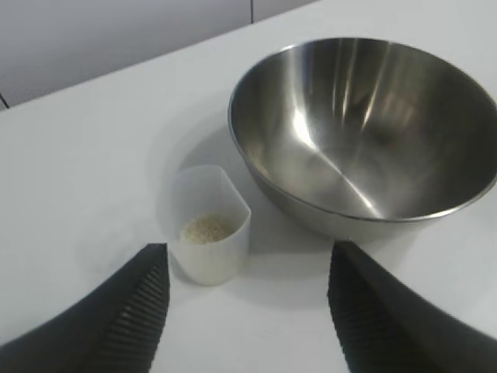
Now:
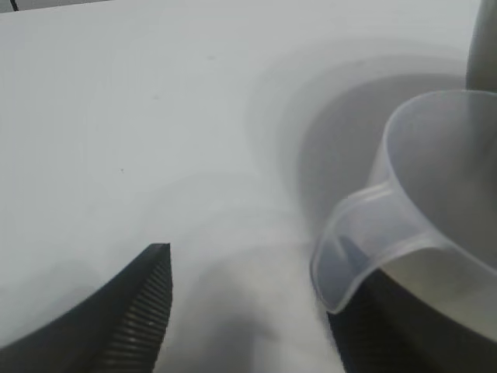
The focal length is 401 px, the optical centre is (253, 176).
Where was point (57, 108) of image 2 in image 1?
[48, 174]
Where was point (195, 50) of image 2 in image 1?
[127, 117]
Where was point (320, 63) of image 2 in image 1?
[205, 113]
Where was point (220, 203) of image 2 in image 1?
[140, 217]
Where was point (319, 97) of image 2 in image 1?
[202, 140]
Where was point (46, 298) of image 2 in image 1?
[59, 276]
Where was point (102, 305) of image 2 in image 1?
on the gripper
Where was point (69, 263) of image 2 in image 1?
[67, 259]
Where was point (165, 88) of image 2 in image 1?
[109, 149]
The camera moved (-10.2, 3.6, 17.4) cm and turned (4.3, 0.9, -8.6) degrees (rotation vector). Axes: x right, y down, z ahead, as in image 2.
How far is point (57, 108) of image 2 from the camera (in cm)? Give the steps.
In image 1: (48, 174)
Lens distortion: small
Without the rotation = (48, 174) rotated by (-4.3, -0.9, 8.6) degrees = (40, 173)
Disparity in y = 173 - 108 = 65 px
Pixels from centre = 173 - 176 = -3 px
Depth = (focal length * move down - pixels from centre * move ahead) / disparity = (401 * 3.6 - (-3) * 17.4) / 65 = (1443.6 - (-52.2)) / 65 = 1495.8 / 65 = 23.0 cm
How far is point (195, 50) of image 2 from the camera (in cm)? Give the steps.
In image 1: (127, 117)
Lens distortion: small
Without the rotation = (127, 117) rotated by (-4.3, -0.9, 8.6) degrees = (129, 129)
Disparity in y = 129 - 50 = 79 px
Pixels from centre = 129 - 176 = -47 px
Depth = (focal length * move down - pixels from centre * move ahead) / disparity = (401 * 3.6 - (-47) * 17.4) / 79 = (1443.6 - (-817.8)) / 79 = 2261.4 / 79 = 28.6 cm
